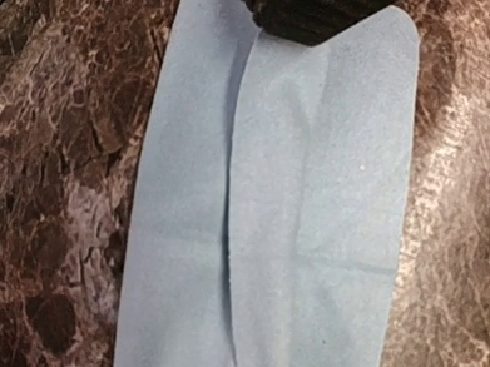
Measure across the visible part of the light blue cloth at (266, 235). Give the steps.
Physical size ≈ 6.8 cm
Endpoints: (131, 216), (397, 254)
Size in the image = sqrt((397 - 131)^2 + (254 - 216)^2) = 269 px
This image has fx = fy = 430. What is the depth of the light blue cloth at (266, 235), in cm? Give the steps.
Depth = focal length * physical size / size in the image = 430 * 6.8 / 269 = 10.9 cm
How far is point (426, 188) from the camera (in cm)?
10.8
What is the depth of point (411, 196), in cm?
10.7
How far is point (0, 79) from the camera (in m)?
0.109
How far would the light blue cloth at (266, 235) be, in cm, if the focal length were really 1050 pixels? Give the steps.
Depth = focal length * physical size / size in the image = 1050 * 6.8 / 269 = 26.5 cm
